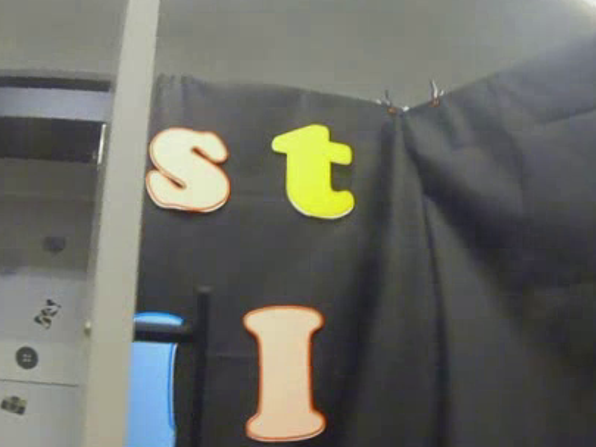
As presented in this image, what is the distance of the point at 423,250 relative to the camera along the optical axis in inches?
39.96

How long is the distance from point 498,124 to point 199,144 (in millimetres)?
705

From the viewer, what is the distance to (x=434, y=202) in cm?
107.7

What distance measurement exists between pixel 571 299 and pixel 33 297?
3.245ft

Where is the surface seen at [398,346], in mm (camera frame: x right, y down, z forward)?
(205, 262, 911)

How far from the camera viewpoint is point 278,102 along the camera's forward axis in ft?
3.595

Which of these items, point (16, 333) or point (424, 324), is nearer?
point (16, 333)

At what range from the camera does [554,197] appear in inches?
36.79

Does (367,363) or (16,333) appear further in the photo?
(367,363)

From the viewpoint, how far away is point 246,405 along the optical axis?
796 mm

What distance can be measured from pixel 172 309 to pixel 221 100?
1.797ft

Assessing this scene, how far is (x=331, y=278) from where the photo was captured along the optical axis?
945 mm

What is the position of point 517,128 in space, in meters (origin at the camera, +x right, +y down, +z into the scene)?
(0.532, -0.280, 1.051)

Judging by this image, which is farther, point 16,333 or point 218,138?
point 218,138

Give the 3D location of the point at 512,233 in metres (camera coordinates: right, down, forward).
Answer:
(0.458, -0.002, 0.956)

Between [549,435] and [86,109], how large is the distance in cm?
98.7

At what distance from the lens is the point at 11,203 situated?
720 millimetres

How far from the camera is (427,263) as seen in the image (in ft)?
3.308

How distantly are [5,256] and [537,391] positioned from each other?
1.012m

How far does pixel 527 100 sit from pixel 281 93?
1.993 feet

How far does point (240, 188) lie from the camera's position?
0.974 metres
